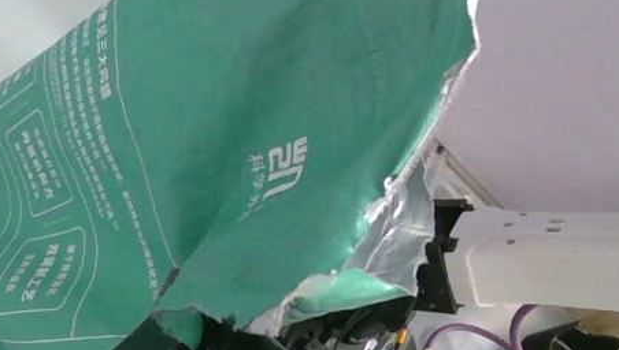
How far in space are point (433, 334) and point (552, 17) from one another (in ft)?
1.137

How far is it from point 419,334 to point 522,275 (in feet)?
0.697

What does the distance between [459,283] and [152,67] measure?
33.5 cm

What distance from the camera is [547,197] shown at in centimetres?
78.2

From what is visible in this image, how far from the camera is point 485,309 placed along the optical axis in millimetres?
695

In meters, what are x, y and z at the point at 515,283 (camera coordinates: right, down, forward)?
(0.137, 0.075, 0.424)

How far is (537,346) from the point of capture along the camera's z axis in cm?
68.3

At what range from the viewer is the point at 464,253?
43.0cm

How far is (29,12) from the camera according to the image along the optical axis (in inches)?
19.43

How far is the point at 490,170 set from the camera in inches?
31.02

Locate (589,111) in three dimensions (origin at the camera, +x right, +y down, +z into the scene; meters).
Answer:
(0.299, -0.067, 0.702)

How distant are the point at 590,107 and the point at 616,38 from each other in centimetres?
8.0

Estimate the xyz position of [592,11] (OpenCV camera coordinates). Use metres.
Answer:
(0.273, -0.160, 0.643)

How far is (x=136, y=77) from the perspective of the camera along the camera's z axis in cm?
16.1

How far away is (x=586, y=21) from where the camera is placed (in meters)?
0.651

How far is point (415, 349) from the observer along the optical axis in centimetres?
59.3
